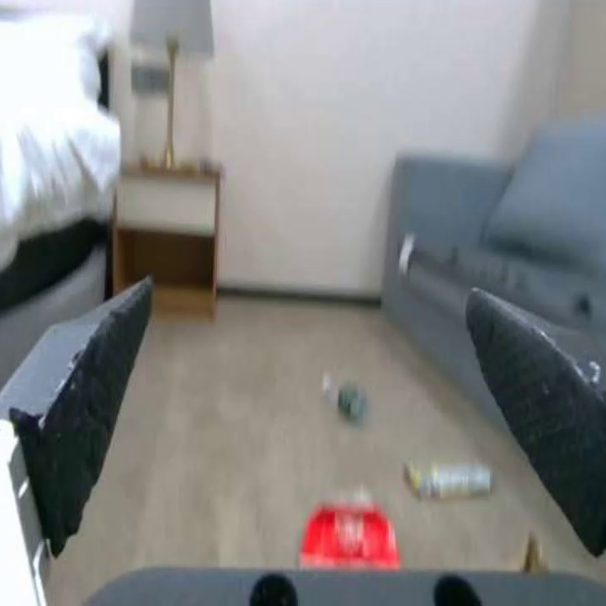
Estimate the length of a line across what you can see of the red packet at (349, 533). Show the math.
Actual size ≈ 15.2 cm
Opposite edges: (304, 532), (395, 535)
Size in the image = √((395 − 304)² + (535 − 532)²) = 91 px
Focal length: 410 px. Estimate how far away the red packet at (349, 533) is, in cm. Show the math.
Depth = focal length × actual size / size in the image = 410 × 15.2 / 91 = 68.5 cm
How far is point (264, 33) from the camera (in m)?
1.81
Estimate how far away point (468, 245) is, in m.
1.86
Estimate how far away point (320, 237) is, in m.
1.99
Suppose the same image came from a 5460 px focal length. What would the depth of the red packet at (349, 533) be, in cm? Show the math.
Depth = focal length × actual size / size in the image = 5460 × 15.2 / 91 = 912.0 cm
